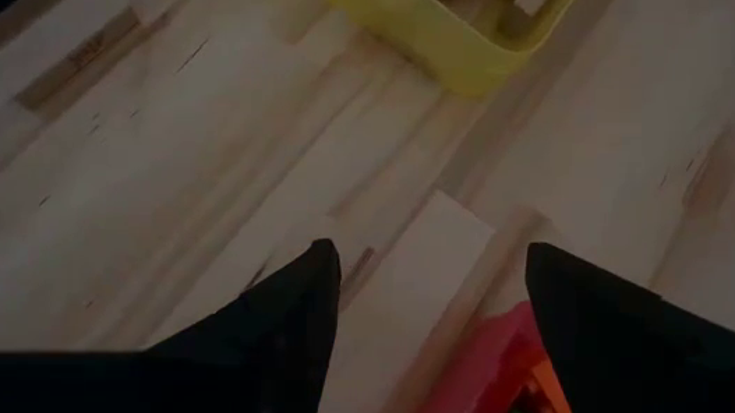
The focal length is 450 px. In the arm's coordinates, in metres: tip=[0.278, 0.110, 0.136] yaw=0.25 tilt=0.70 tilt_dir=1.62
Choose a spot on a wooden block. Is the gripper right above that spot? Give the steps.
Wooden block: pixel (391, 316)
Going straight down, the gripper lands at: (376, 309)
Error right in the image: about 0.008 m
Error up in the image: about -0.003 m
Image right, in the arm's axes = (cos(yaw), sin(yaw)) = (cos(0.25), sin(0.25)) = (0.969, 0.247)
Image up, in the arm's axes = (-sin(yaw), cos(yaw)) = (-0.247, 0.969)
Move = error right * image right + error up * image up = 0.008 * (0.969, 0.247) + (-0.003) * (-0.247, 0.969) = (0.008, -0.001) m
Target = tip + move = (0.278, 0.110) + (0.008, -0.001) = (0.286, 0.109) m
Distance to move = sqrt(0.008^2 + (-0.001)^2) = 0.008 m
Lined up (within 0.02 m)? 0.008 < 0.02, so yes
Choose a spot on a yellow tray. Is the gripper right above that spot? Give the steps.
Yellow tray: pixel (472, 60)
Going straight down, the gripper lands at: (376, 309)
Error right in the image: about 0.042 m
Error up in the image: about 0.123 m
Image right, in the arm's axes = (cos(yaw), sin(yaw)) = (cos(0.25), sin(0.25)) = (0.969, 0.247)
Image up, in the arm's axes = (-sin(yaw), cos(yaw)) = (-0.247, 0.969)
Move = error right * image right + error up * image up = 0.042 * (0.969, 0.247) + 0.123 * (-0.247, 0.969) = (0.010, 0.130) m
Target = tip + move = (0.278, 0.110) + (0.010, 0.130) = (0.288, 0.240) m
Distance to move = sqrt(0.010^2 + 0.130^2) = 0.130 m
Lined up (within 0.02 m)? 0.130 >= 0.02, so no
